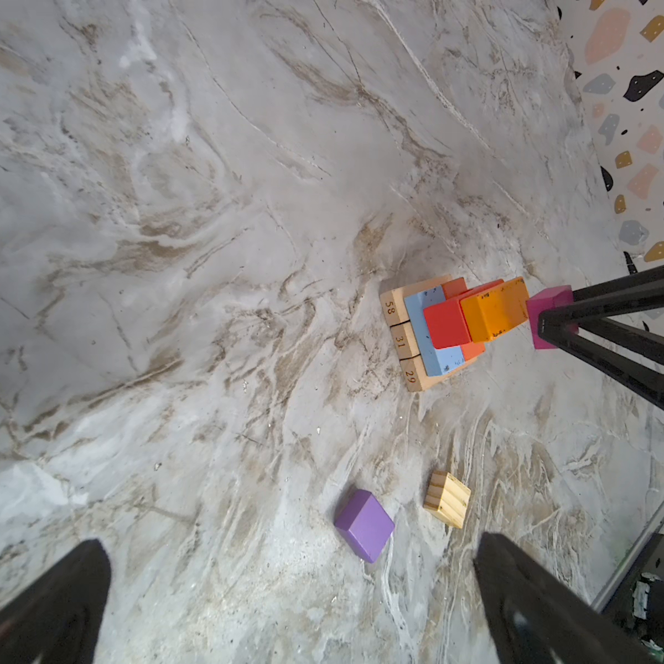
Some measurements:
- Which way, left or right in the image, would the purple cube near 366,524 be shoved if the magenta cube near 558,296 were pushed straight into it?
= left
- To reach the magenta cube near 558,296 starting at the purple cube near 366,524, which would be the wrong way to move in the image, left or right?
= left
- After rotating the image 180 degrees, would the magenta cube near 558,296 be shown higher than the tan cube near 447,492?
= no
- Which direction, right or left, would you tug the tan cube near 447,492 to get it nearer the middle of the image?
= left
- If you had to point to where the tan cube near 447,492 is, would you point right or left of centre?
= right
